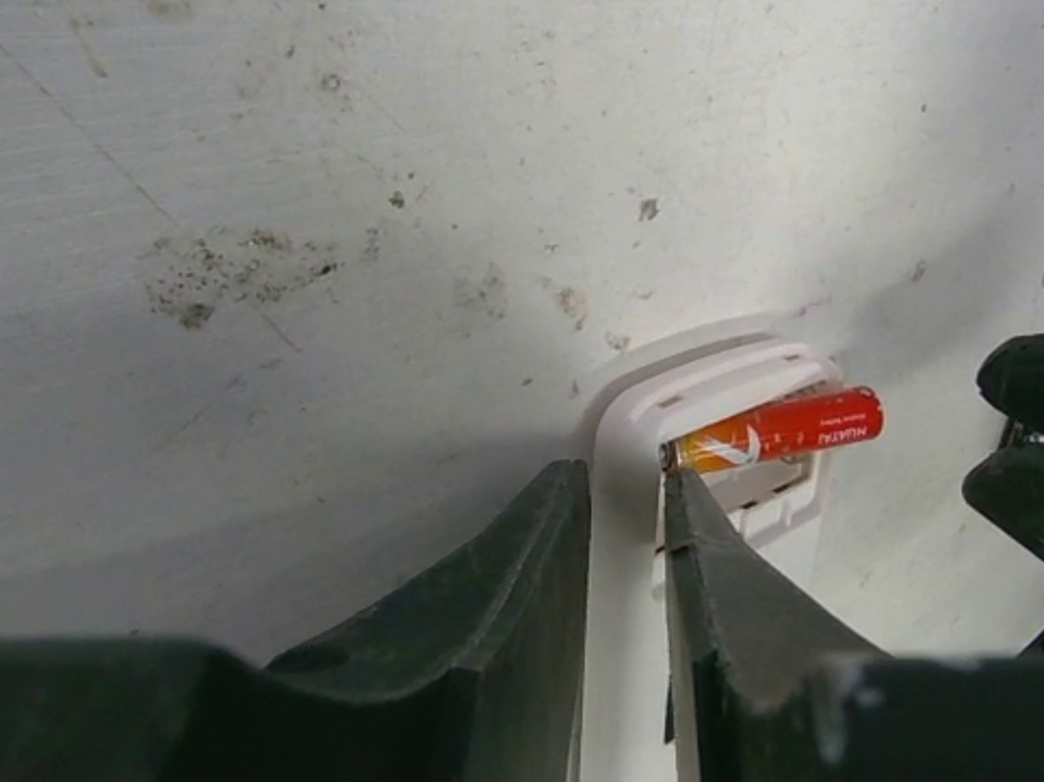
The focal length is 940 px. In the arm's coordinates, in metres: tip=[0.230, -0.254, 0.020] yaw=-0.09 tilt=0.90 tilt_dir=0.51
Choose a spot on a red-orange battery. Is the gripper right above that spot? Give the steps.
Red-orange battery: at (813, 423)
Where the gripper would land: (608, 472)
Gap right in the image ≈ 0.036 m
Gap up in the image ≈ 0.000 m
Image right, in the arm's axes = (cos(yaw), sin(yaw)) = (cos(-0.09), sin(-0.09)) = (0.996, -0.090)
Image up, in the arm's axes = (-sin(yaw), cos(yaw)) = (0.090, 0.996)
Move = gap right × image right + gap up × image up = 0.036 × (0.996, -0.090) + 0.000 × (0.090, 0.996) = (0.036, -0.003) m
New position = tip + move = (0.230, -0.254) + (0.036, -0.003) = (0.266, -0.257) m
Distance to move = √(0.036² + (-0.003)²) = 0.036 m
Lined up (within 0.02 m)? 0.036 ≥ 0.02, so no
